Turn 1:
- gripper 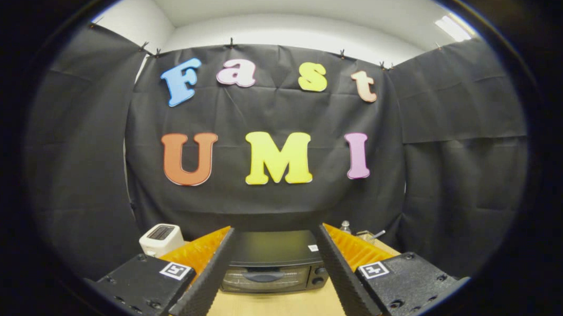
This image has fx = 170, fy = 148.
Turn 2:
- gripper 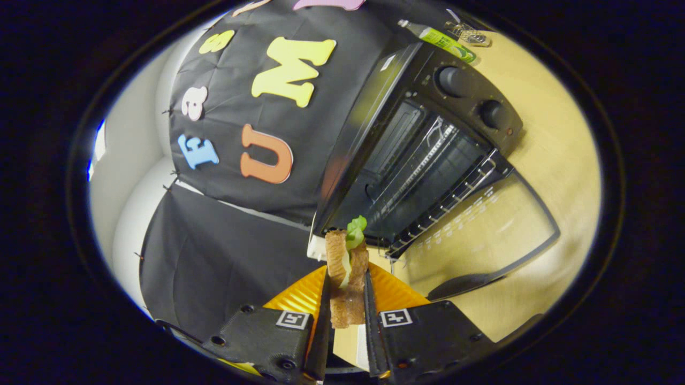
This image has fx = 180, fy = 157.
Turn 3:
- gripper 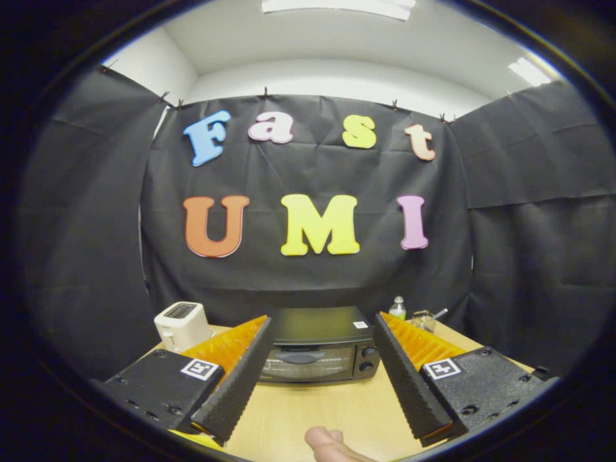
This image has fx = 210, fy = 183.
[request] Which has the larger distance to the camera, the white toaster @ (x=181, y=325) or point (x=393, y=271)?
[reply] Point (x=393, y=271)
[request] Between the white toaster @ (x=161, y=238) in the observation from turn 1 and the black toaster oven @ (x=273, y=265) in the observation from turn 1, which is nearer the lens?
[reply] The black toaster oven
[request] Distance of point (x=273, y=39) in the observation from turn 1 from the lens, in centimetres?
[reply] Around 103.6 centimetres
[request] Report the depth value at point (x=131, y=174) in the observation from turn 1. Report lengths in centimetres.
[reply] Around 71.6 centimetres
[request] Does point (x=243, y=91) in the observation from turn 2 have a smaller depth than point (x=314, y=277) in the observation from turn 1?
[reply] No
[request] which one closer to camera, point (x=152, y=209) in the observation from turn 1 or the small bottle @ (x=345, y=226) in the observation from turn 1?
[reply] The small bottle @ (x=345, y=226) in the observation from turn 1
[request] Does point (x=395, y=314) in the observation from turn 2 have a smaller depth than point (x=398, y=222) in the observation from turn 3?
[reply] Yes
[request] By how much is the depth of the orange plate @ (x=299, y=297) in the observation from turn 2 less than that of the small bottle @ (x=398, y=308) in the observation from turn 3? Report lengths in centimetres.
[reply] 53.4 centimetres
